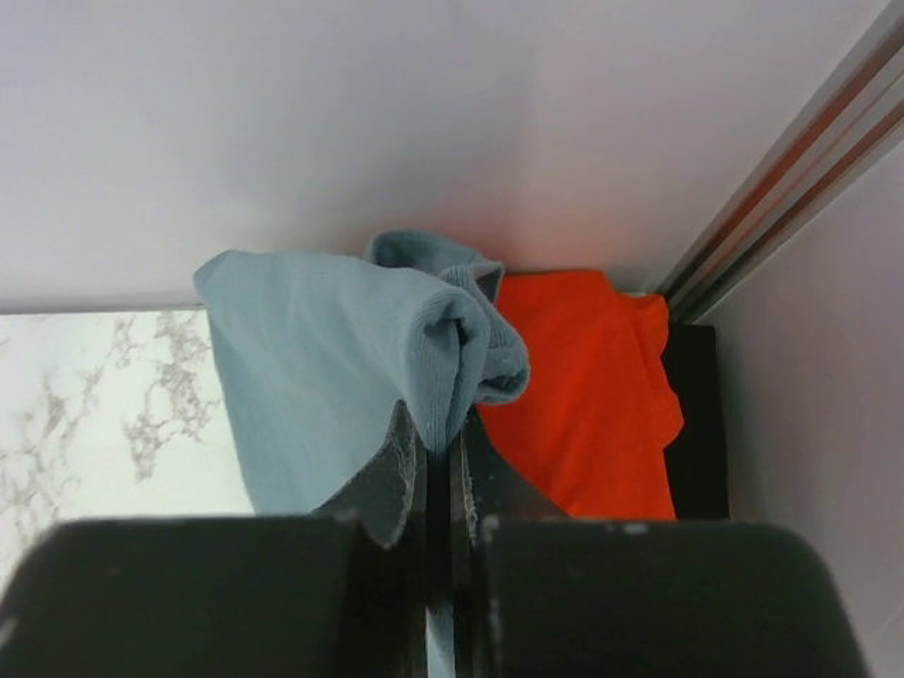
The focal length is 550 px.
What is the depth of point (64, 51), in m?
0.210
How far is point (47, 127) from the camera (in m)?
0.252
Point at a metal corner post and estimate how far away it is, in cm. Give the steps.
Pixel: (790, 171)
Endpoints: (771, 147), (833, 198)
Span in pixels = √((833 − 771)² + (198 − 147)²) = 80 px
True span ≈ 4.0 cm
Distance from the camera = focal length × true span ÷ span in pixels = 550 × 4.0 ÷ 80 = 27.5 cm
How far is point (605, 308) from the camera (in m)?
0.392
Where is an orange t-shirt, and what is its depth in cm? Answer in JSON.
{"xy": [579, 397], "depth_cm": 36.0}
